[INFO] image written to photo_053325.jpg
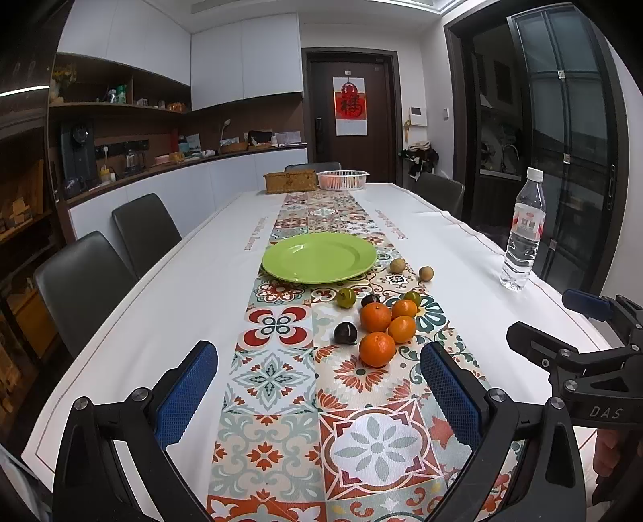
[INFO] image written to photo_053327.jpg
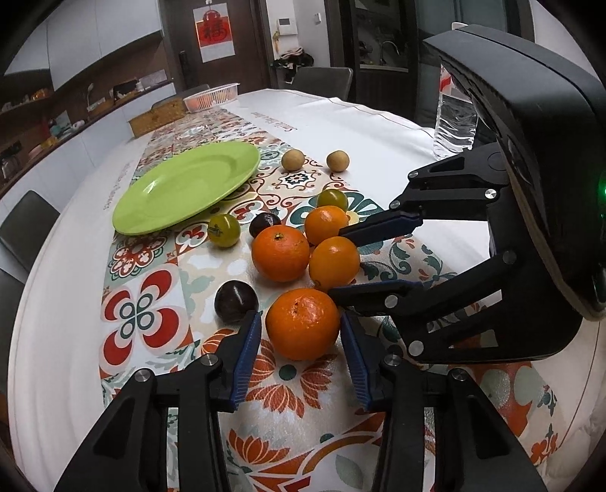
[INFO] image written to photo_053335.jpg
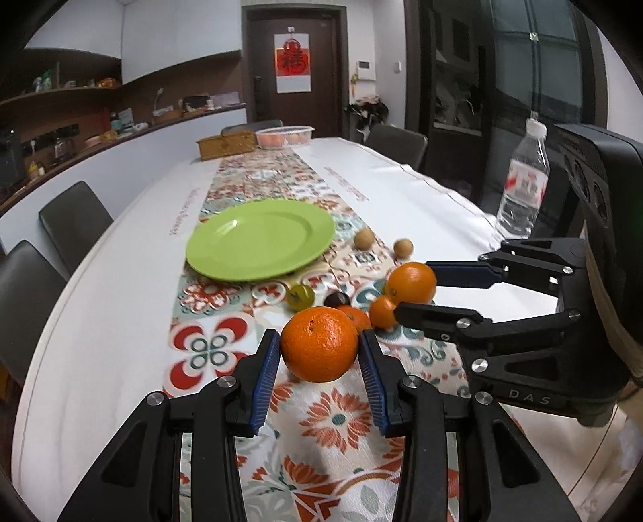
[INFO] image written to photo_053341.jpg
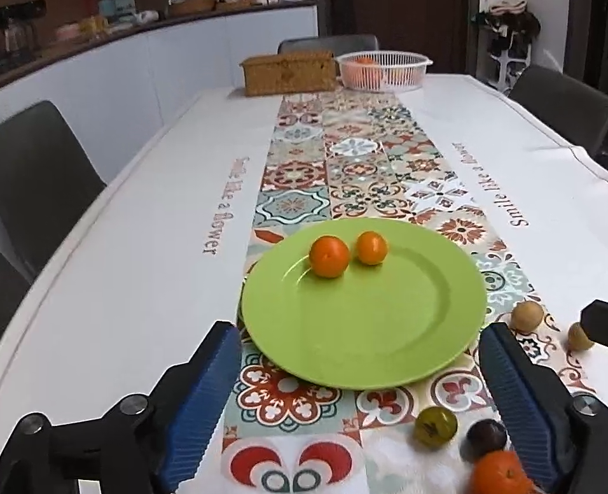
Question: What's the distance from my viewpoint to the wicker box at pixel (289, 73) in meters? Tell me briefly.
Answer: Somewhere near 0.982 meters.

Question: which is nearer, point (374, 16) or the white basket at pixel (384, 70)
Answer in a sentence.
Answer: The white basket at pixel (384, 70) sits closer.

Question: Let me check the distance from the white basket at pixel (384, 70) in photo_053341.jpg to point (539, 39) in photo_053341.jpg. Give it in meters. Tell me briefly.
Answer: Best guess: 1.499 meters.

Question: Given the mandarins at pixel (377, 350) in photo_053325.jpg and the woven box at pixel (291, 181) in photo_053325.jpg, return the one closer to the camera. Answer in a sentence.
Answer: It looks like the mandarins is nearer.

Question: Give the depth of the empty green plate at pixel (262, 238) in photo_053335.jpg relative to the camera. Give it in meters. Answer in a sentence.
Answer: I'd estimate 0.359 meters.

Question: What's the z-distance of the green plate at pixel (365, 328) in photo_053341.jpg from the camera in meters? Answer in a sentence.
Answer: That's 0.327 meters.

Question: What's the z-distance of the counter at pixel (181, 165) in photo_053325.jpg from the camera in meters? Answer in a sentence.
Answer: Its depth is about 1.439 meters.

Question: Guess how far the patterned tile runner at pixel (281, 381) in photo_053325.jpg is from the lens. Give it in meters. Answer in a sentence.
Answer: The camera is 0.247 meters from the patterned tile runner at pixel (281, 381) in photo_053325.jpg.

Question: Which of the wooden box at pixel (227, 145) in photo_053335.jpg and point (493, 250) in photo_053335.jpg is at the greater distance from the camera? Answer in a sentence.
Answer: The wooden box at pixel (227, 145) in photo_053335.jpg is further.

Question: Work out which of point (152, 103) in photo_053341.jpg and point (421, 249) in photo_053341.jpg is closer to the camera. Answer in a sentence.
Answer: Point (421, 249) in photo_053341.jpg sits closer.

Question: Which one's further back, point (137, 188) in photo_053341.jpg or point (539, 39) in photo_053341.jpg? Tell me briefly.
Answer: Probably point (539, 39) in photo_053341.jpg.

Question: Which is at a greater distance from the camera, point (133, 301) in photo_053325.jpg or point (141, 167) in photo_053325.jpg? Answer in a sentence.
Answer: Point (141, 167) in photo_053325.jpg is the more distant one.

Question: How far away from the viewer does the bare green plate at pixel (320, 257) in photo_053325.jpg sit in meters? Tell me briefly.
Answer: Looks like 0.495 meters.

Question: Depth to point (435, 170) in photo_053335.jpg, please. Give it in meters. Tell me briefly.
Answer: Roughly 1.993 meters.

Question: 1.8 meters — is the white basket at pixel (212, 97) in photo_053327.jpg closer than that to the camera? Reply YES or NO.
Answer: YES.

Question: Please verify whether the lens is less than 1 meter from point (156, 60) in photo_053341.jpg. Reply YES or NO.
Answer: NO.

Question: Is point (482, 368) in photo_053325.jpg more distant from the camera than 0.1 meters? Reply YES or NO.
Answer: YES.

